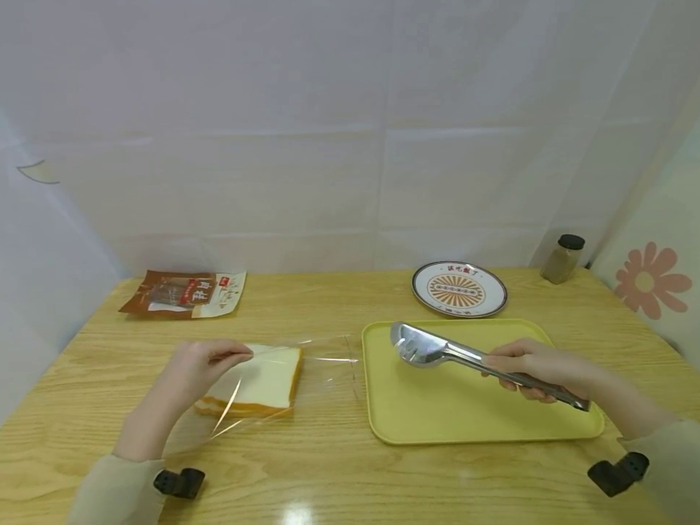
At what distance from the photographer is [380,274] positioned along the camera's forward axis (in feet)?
2.314

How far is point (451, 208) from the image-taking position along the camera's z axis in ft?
2.078

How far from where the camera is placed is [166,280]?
670mm

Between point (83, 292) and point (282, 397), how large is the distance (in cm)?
42.1

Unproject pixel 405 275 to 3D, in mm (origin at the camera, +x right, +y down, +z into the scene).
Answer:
(112, 30, 698)

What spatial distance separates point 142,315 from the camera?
0.605 metres

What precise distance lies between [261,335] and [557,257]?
1.905ft

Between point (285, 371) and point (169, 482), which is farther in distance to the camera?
point (285, 371)

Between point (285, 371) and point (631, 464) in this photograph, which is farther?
point (285, 371)

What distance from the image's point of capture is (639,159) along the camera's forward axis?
24.25 inches

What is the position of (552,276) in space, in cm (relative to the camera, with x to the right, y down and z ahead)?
(41.2, 3.1, 70.9)

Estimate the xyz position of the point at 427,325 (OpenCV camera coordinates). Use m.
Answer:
(0.129, 0.116, 0.578)

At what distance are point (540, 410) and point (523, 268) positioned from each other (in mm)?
359

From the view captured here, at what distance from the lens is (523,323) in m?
0.593

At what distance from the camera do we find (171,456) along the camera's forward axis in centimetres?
41.5

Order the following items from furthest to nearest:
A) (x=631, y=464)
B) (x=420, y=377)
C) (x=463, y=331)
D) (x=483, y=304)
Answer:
(x=483, y=304)
(x=463, y=331)
(x=420, y=377)
(x=631, y=464)

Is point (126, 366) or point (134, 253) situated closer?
point (126, 366)

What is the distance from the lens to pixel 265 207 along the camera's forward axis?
0.598 meters

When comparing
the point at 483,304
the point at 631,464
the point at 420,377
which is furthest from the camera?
the point at 483,304

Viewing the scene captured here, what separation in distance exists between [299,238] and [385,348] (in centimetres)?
27.1

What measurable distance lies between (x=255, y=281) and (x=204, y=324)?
140 mm

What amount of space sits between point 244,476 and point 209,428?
0.081m

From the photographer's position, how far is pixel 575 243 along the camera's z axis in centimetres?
66.2
